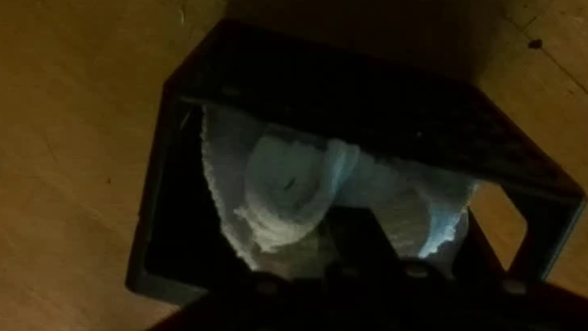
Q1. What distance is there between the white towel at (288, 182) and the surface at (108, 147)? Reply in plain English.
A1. About 18.1 centimetres, straight-line.

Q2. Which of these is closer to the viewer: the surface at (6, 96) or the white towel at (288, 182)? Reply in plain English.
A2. The white towel at (288, 182), it seems.

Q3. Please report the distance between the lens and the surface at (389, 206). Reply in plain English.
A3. Close to 18.1 centimetres.

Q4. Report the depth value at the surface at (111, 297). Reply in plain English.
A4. 36.8 centimetres from the camera.

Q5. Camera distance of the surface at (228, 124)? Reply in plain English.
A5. That's 18.5 centimetres.

